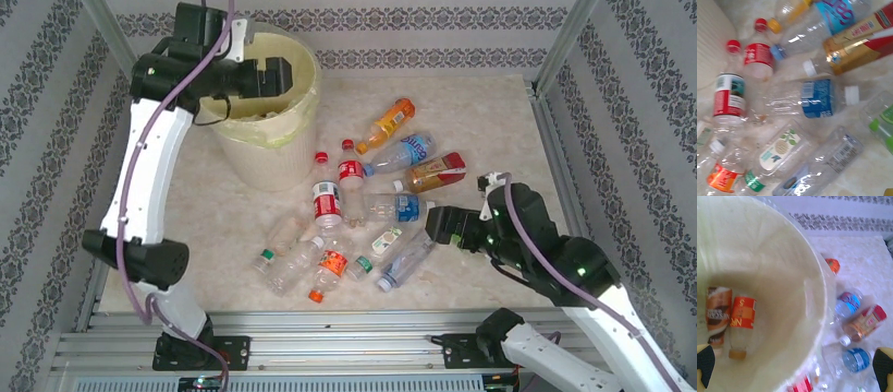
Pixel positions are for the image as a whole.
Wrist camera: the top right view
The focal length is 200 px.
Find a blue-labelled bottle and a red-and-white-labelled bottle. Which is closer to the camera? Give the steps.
Blue-labelled bottle: at (816, 97), depth: about 31.1 cm
Red-and-white-labelled bottle: at (729, 96), depth: about 39.3 cm
Comparison: 31.1 < 39.3
Closer: blue-labelled bottle
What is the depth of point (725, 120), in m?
0.385
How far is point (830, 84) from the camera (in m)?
0.311
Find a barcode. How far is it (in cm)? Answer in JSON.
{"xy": [844, 153], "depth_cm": 28.1}
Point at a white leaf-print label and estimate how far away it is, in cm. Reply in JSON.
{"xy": [779, 149], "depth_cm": 31.6}
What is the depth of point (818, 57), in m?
0.352
